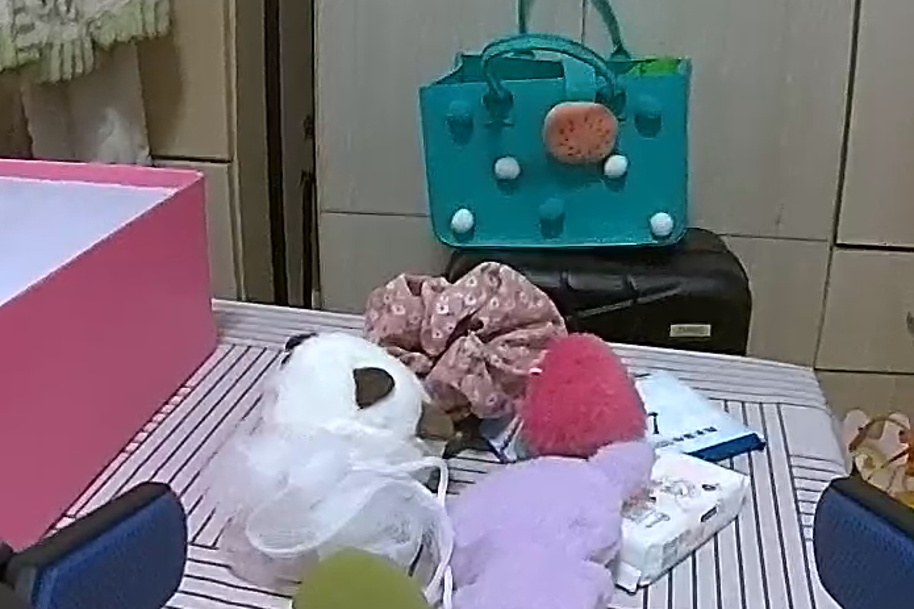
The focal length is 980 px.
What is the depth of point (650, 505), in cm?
39.1
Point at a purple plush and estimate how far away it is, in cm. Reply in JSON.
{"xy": [538, 557], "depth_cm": 33.7}
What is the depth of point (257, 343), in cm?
57.2
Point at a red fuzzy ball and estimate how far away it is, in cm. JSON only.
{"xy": [577, 399], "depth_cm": 42.8}
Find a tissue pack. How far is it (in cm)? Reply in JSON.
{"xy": [683, 504], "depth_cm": 39.4}
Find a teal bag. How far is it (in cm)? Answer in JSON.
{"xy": [558, 162], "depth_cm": 106.6}
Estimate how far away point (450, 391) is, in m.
0.457
